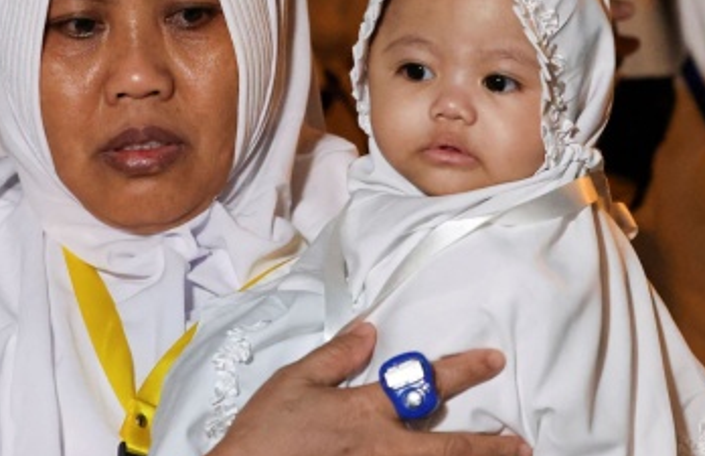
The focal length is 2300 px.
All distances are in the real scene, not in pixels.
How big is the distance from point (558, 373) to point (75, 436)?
618 millimetres

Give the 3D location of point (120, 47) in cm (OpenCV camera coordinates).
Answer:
(-28, -22, 280)

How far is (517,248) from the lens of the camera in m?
2.55

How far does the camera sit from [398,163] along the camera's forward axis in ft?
8.85

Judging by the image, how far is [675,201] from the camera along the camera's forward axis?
4.01 m

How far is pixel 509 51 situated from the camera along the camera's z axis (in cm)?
264

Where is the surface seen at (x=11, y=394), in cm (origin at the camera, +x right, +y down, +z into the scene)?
(-41, 20, 277)

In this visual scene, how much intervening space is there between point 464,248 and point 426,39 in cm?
27

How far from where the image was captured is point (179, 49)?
9.26ft

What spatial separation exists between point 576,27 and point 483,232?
273mm

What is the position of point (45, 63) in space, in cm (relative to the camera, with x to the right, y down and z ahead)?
(-38, -20, 282)

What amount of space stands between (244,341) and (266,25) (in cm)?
43

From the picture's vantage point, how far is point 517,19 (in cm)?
263

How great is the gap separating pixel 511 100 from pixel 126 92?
0.47 m

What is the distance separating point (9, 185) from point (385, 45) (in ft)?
1.90

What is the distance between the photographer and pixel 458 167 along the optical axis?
2.65 meters

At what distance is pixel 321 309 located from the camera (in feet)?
8.93

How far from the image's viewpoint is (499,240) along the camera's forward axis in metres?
2.56
